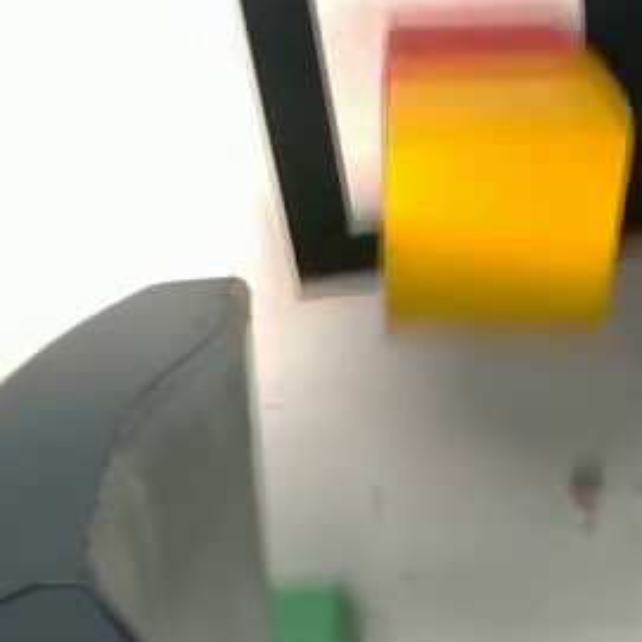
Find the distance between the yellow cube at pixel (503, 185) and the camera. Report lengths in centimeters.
Approximately 16.7 centimeters
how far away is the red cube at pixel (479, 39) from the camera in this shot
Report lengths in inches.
Approximately 8.4 inches
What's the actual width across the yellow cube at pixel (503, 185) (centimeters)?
Approximately 4.3 centimeters
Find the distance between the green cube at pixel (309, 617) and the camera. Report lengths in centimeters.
Approximately 31.8 centimeters
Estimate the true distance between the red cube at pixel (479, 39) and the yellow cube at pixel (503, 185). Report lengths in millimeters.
Approximately 64 millimeters
